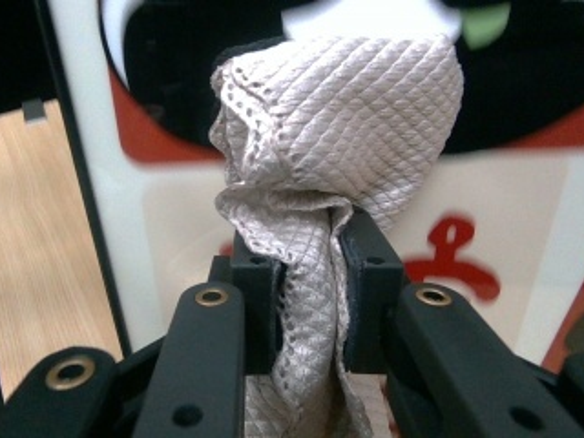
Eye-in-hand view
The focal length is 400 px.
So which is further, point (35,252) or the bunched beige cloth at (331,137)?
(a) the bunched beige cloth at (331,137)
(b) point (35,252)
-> (b) point (35,252)
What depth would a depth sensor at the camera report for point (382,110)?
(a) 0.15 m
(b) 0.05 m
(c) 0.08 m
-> (c) 0.08 m
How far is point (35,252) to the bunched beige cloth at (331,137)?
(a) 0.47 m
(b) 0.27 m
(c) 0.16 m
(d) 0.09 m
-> (b) 0.27 m
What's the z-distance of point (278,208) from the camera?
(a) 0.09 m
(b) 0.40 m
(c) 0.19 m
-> (a) 0.09 m
